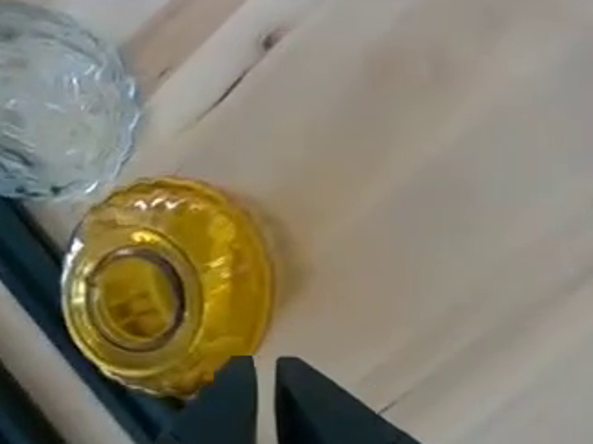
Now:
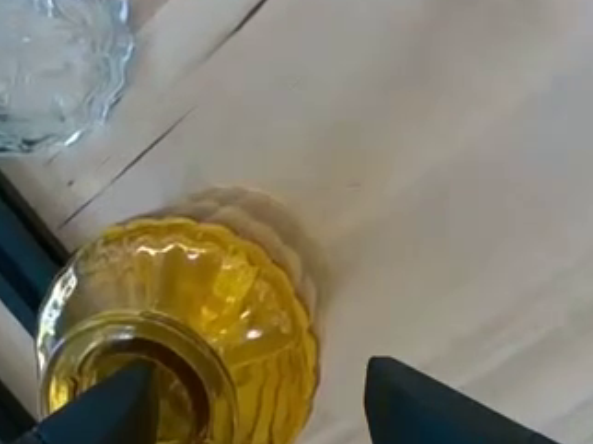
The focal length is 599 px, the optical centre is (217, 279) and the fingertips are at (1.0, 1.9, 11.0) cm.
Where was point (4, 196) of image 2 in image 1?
[37, 235]
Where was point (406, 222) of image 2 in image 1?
[357, 238]
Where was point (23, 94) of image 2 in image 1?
[54, 148]
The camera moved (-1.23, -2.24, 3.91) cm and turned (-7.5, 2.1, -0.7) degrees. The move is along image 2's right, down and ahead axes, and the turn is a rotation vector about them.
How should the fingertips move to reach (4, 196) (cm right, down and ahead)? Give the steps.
Same point in image 1: (37, 235)
Lens distortion: small
Corrected for the turn = (37, 235) rotated by (7.5, -2.1, 0.7) degrees = (10, 151)
Disparity in y = 151 - 196 = -45 px
Pixels from centre = 151 - 279 = -128 px
Depth = (focal length · move down - pixels from centre · move ahead) / disparity = (599 · (-2.24) - (-128) · 3.91) / (-45) = (-1341.76 - (-500.48)) / (-45) = -841.28 / (-45) = 18.7 cm
Right of the camera = (x - centre x) · depth / focal length = (4 - 217) · 18.7 / 599 = -6.6 cm
Down from the camera = (y - centre y) · depth / focal length = (196 - 279) · 18.7 / 599 = -2.6 cm
From the fingertips = (right, down, depth) - fingertips = (-6.6, -2.6, 18.7) - (1.0, 1.9, 11.0) = (-7.6, -4.5, 7.7) cm
Would closing now pinch that exact spot? no
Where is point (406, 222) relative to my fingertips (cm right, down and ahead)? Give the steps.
Same point in image 1: (357, 238)
Lens distortion: small
Corrected for the turn = (357, 238) rotated by (7.5, -2.1, 0.7) degrees = (337, 160)
Disparity in x = 337 - 406 = -69 px
Pixels from centre = 337 - 217 = 120 px
Depth = (focal length · move right - pixels from centre · move ahead) / disparity = (599 · (-1.23) - 120 · 3.91) / (-69) = (-736.77 - 469.2) / (-69) = -1205.97 / (-69) = 17.5 cm
Right of the camera = (x - centre x) · depth / focal length = (406 - 217) · 17.5 / 599 = 5.5 cm
Down from the camera = (y - centre y) · depth / focal length = (222 - 279) · 17.5 / 599 = -1.7 cm
From the fingertips = (right, down, depth) - fingertips = (5.5, -1.7, 17.5) - (1.0, 1.9, 11.0) = (4.5, -3.6, 6.5) cm
Would closing now pinch that exact spot? no
